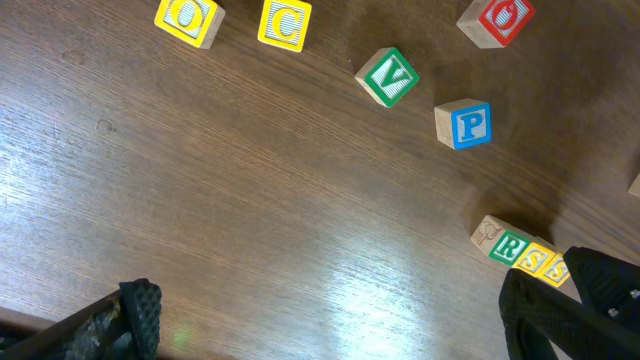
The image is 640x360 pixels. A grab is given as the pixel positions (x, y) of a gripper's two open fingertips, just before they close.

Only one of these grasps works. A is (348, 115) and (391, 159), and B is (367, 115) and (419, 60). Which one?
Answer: B

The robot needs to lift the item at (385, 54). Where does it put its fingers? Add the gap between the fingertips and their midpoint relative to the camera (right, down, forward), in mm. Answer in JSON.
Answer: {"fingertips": [[358, 50], [403, 101]], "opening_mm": 53, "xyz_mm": [46, -80, 247]}

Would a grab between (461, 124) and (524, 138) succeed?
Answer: No

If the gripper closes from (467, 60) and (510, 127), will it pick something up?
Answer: No

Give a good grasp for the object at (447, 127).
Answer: [[442, 163], [472, 74]]

